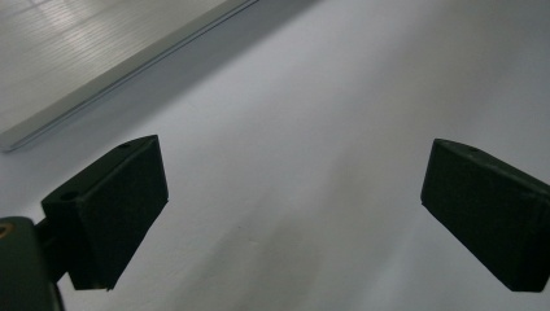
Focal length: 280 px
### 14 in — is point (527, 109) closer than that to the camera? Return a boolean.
true

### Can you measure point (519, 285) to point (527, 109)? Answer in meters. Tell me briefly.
The distance from point (519, 285) to point (527, 109) is 0.161 m.

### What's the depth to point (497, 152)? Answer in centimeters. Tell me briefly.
Measured from the camera, point (497, 152) is 15.9 cm away.

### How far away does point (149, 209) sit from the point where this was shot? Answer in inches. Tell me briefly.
The estimated depth of point (149, 209) from the camera is 3.4 in.

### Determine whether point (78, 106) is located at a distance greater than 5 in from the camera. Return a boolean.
true

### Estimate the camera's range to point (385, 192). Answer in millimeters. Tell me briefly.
The z-distance from the camera to point (385, 192) is 148 mm.

